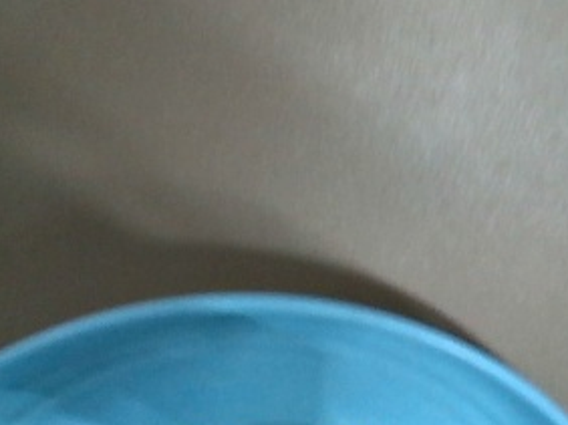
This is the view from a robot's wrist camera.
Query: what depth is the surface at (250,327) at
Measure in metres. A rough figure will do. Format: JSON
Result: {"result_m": 0.16}
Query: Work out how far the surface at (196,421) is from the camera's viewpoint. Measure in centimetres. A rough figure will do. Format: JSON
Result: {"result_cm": 18}
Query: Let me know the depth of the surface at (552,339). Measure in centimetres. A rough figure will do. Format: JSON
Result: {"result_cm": 18}
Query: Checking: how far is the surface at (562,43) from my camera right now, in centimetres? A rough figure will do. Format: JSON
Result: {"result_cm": 17}
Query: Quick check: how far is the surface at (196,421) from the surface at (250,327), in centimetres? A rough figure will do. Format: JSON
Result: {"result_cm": 3}
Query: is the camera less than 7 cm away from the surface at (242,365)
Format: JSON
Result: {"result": false}
